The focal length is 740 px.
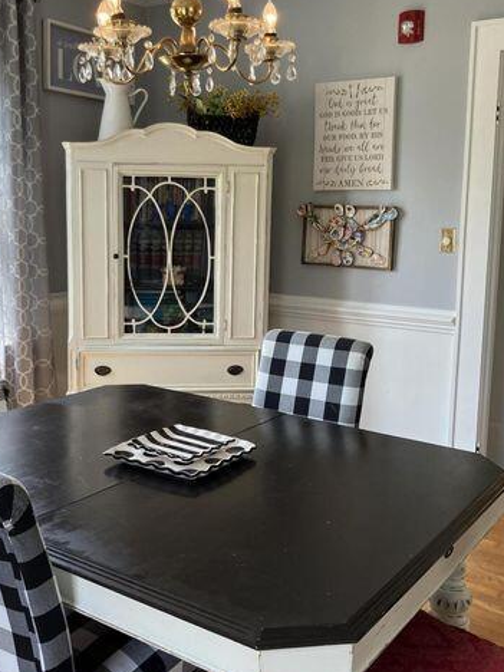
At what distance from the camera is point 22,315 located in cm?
335

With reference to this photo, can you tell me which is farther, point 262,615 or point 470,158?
point 470,158

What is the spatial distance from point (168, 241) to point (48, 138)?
80 centimetres

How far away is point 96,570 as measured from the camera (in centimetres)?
124

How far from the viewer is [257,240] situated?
3390 millimetres

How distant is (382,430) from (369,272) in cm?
78

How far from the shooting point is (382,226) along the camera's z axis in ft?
11.3

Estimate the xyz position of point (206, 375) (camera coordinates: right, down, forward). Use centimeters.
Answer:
(-22, 19, 345)

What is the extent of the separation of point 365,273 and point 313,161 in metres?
0.61

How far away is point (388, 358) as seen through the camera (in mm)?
3546

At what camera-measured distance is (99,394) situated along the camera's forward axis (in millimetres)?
2414

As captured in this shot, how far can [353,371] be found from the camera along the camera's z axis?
231 cm

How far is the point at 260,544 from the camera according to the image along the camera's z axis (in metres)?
1.35

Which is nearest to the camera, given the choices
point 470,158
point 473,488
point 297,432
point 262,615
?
point 262,615

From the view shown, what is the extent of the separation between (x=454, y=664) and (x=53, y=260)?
9.11ft

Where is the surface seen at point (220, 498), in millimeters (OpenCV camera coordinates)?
(-67, 345, 1563)

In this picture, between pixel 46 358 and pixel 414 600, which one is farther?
pixel 46 358

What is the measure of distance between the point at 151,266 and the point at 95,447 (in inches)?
65.3

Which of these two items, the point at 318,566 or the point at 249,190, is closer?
the point at 318,566

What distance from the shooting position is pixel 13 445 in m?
1.85

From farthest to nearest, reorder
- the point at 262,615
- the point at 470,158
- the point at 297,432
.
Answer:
the point at 470,158
the point at 297,432
the point at 262,615

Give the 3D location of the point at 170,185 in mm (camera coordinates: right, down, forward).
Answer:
(-375, -688, 3351)

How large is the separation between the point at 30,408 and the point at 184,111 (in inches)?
78.1
